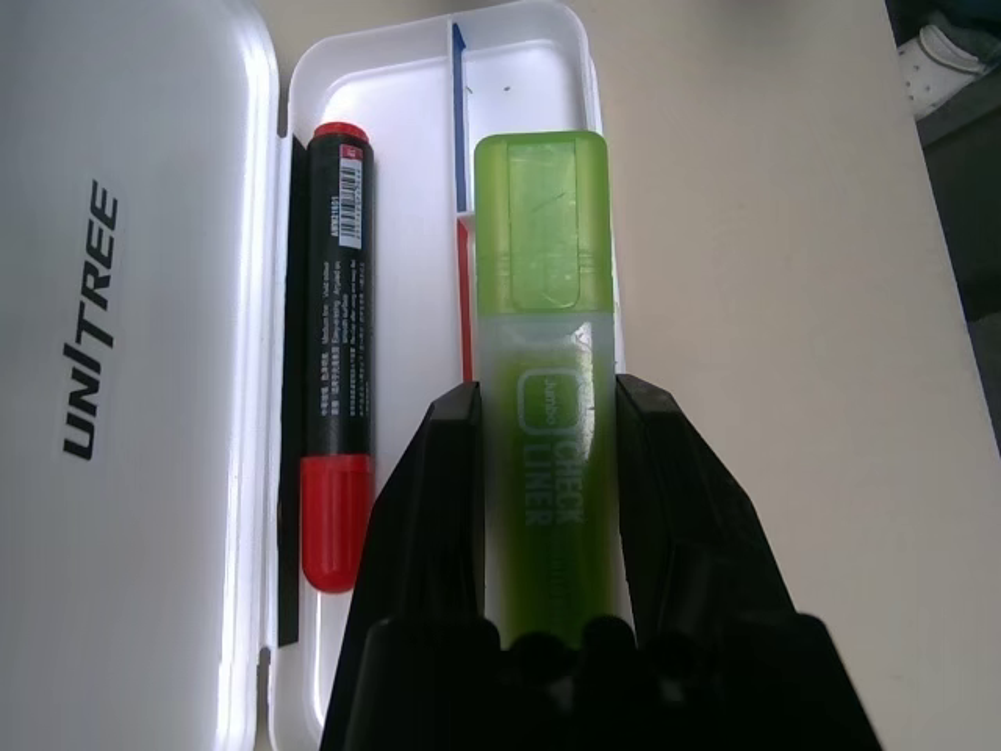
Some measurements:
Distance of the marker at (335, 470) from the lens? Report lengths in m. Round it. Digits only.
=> 0.15
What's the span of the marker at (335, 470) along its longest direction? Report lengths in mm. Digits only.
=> 124
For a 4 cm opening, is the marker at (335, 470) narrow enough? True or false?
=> true
